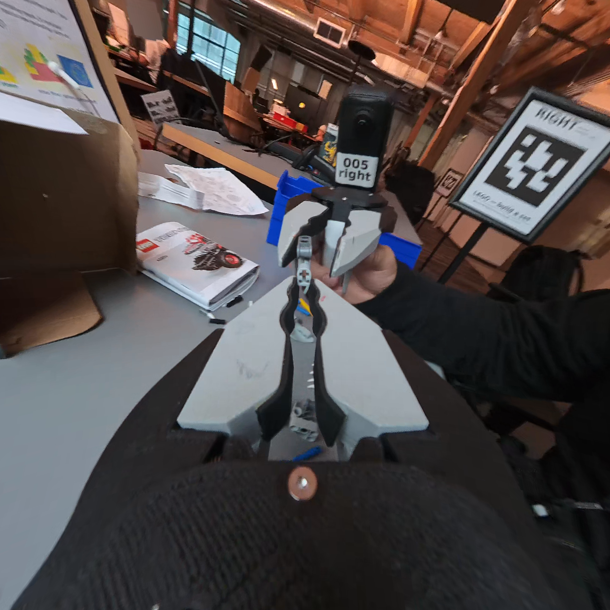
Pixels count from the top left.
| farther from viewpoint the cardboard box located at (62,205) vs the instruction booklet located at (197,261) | The instruction booklet |
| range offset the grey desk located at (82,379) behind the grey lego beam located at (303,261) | 43 millimeters |
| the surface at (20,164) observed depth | 182 millimeters |
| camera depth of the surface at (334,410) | 69 millimeters |
